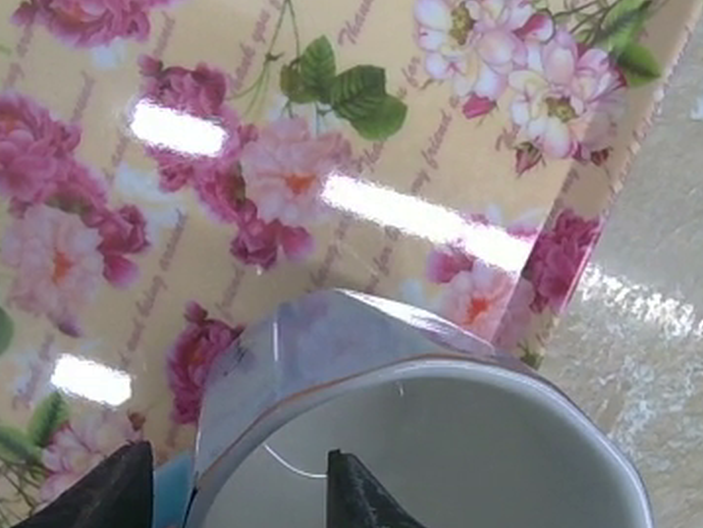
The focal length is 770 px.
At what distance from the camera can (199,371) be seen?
225 millimetres

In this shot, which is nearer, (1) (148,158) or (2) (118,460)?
(2) (118,460)

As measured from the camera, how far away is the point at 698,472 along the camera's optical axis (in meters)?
0.257

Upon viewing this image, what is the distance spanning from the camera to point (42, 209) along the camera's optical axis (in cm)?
21.4

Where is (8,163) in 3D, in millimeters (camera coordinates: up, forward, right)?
(29, 212, -97)

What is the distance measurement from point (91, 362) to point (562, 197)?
0.486 ft

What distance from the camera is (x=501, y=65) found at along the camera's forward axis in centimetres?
22.8

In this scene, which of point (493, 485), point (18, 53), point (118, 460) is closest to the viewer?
point (118, 460)

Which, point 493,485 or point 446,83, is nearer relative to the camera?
point 493,485

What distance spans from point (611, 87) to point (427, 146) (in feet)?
0.183

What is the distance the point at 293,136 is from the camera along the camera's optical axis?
0.221 meters

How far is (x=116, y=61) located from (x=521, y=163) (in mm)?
119

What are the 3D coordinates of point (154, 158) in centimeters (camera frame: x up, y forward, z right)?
(3.0, 21.7, -5.6)

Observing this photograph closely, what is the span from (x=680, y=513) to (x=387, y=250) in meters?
0.135

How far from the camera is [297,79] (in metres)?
0.220

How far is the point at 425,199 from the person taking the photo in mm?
229

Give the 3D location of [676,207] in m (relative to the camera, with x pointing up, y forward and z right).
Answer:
(0.017, 0.245, 0.098)

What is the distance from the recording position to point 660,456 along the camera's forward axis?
0.254m

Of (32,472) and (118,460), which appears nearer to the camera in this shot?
(118,460)

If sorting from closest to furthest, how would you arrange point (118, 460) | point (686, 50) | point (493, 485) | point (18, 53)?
point (118, 460) < point (493, 485) < point (18, 53) < point (686, 50)

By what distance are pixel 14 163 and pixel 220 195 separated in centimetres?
5.9

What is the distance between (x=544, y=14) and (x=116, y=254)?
0.140 meters

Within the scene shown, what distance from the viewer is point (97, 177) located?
0.706ft
